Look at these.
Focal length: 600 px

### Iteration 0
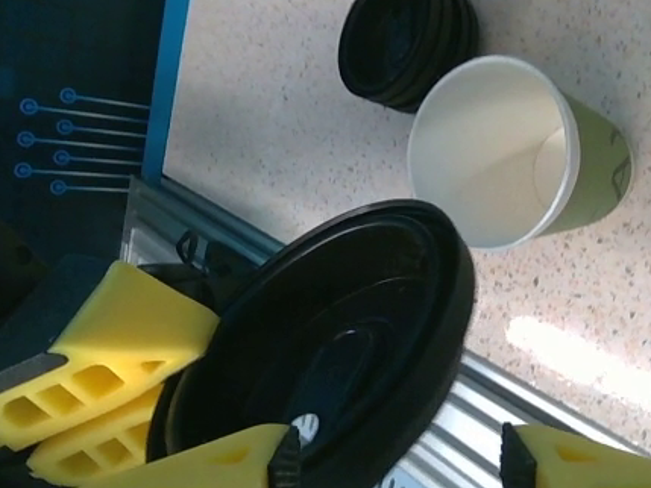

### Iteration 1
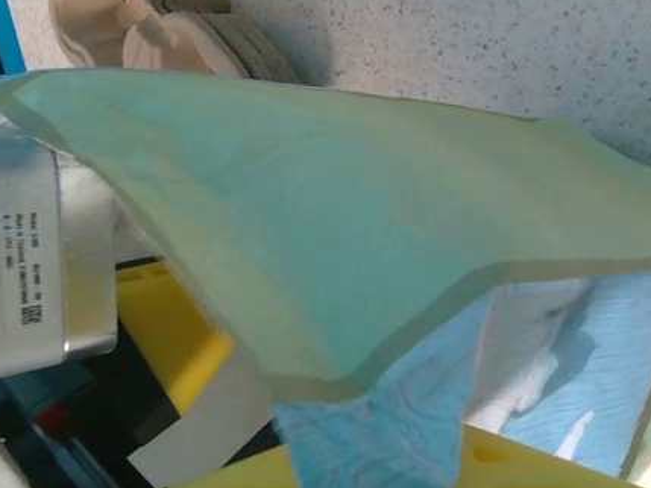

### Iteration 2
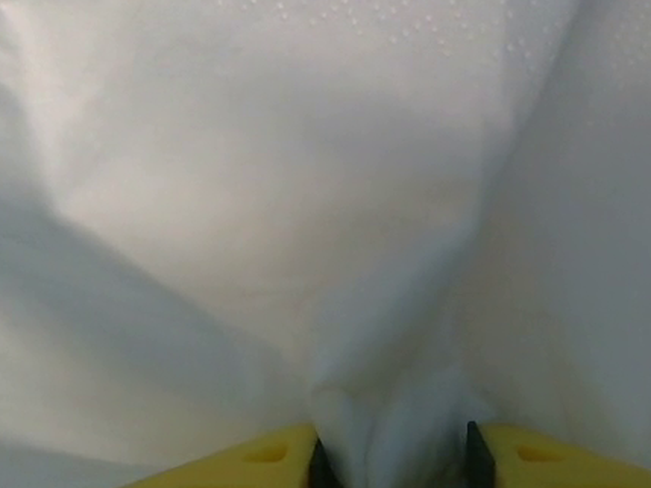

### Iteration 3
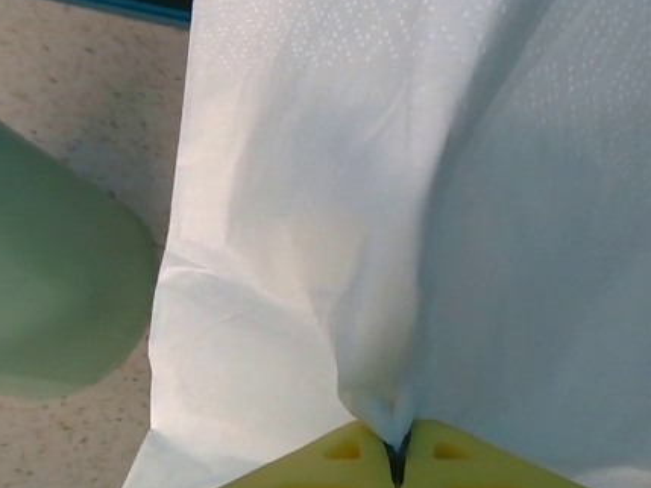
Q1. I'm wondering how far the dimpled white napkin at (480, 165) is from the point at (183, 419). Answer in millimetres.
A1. Approximately 87 mm.

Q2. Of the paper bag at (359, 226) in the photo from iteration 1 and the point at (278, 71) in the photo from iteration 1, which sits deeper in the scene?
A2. The point at (278, 71) in the photo from iteration 1.

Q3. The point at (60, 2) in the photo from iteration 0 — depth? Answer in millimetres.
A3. Approximately 677 mm.

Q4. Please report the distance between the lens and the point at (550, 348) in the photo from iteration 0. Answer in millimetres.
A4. Approximately 354 mm.

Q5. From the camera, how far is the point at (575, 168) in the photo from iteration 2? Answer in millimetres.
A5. Approximately 81 mm.

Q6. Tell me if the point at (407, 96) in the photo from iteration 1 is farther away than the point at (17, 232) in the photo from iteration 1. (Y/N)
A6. Y.

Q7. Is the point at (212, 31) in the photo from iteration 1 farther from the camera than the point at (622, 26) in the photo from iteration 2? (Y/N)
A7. Y.

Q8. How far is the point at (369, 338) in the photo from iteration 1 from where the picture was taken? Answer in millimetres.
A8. Approximately 64 mm.

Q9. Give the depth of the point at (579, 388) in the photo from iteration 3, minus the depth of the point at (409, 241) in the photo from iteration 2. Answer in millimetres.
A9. 49 mm.

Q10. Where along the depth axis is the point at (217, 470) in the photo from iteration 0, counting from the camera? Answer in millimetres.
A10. Approximately 76 mm.

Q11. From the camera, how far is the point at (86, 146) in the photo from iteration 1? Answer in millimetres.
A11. Approximately 95 mm.

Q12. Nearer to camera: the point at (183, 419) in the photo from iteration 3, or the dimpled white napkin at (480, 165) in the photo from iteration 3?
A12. The dimpled white napkin at (480, 165) in the photo from iteration 3.

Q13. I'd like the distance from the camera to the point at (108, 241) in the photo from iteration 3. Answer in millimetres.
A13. Approximately 261 mm.

